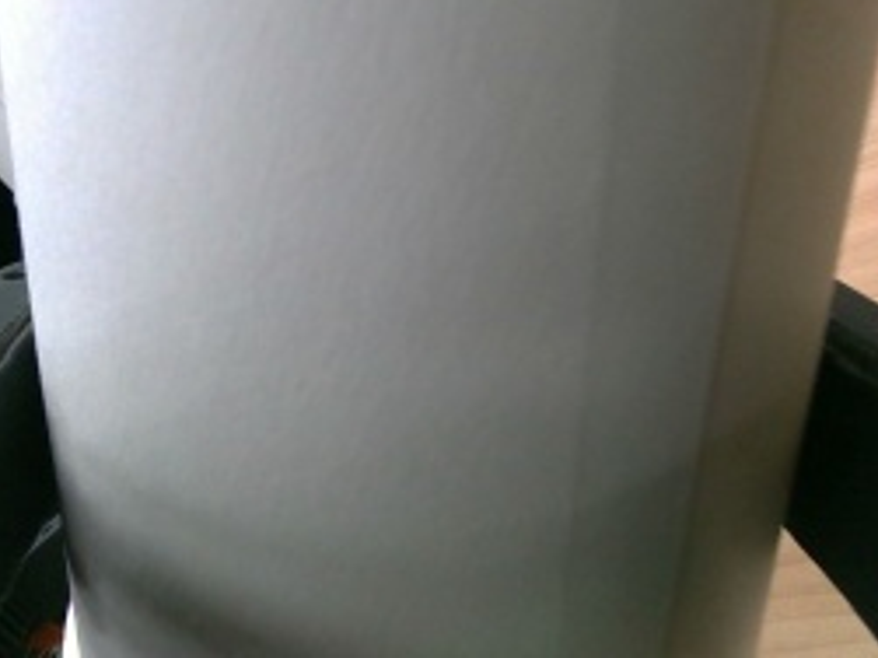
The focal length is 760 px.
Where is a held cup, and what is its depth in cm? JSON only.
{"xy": [418, 239], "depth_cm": 5.4}
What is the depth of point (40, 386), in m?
0.075
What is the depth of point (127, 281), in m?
0.061
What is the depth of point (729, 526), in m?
0.066
